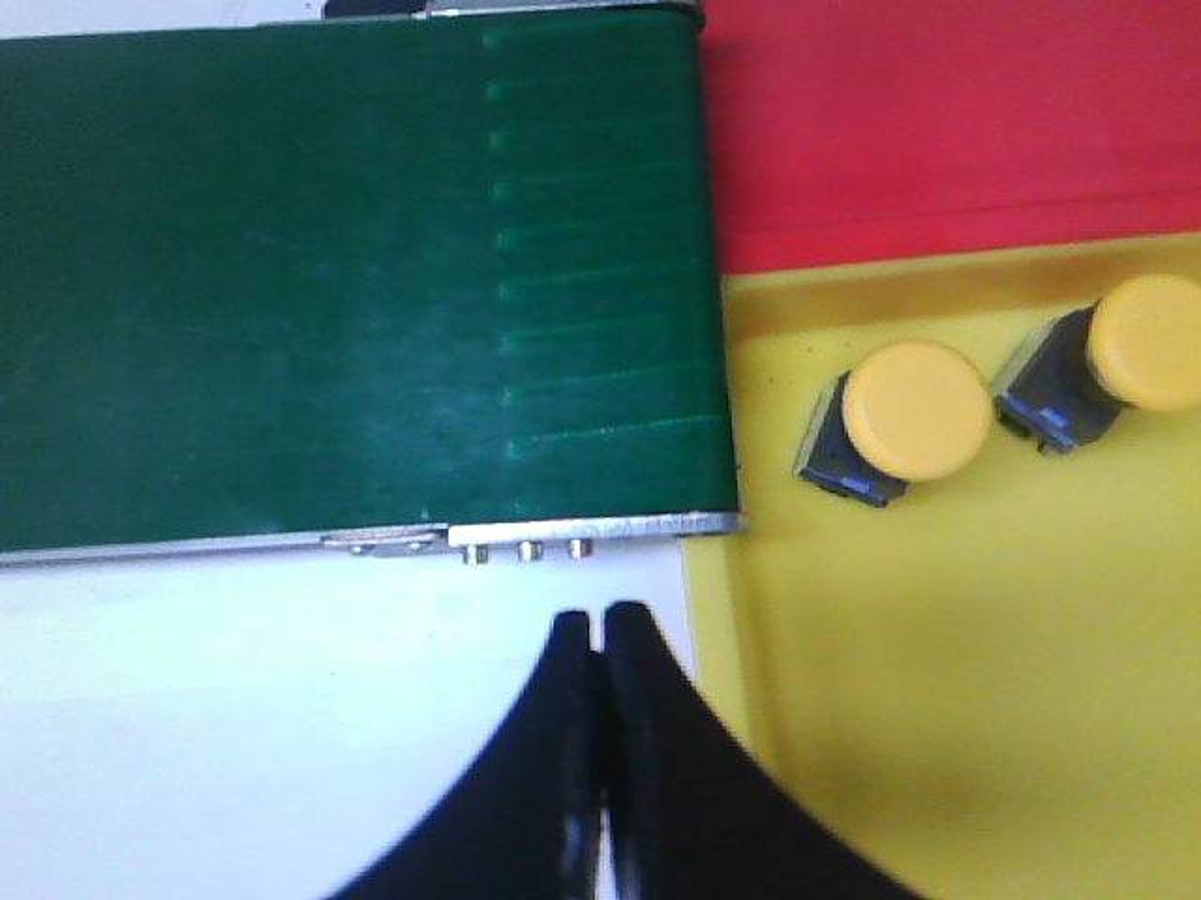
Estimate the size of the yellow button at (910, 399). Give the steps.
Physical span ≈ 3.7 cm
Opposite edges: (884, 346), (948, 474)
Span in the image = √((948 - 884)² + (474 - 346)²) = 143 px
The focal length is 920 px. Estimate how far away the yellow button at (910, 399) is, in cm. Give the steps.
Depth = focal length × physical span / span in the image = 920 × 3.7 / 143 = 23.8 cm
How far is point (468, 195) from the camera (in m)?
0.257
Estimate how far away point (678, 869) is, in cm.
6.3
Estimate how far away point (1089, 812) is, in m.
0.296
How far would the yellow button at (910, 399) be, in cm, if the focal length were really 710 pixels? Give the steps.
Depth = focal length × physical span / span in the image = 710 × 3.7 / 143 = 18.4 cm
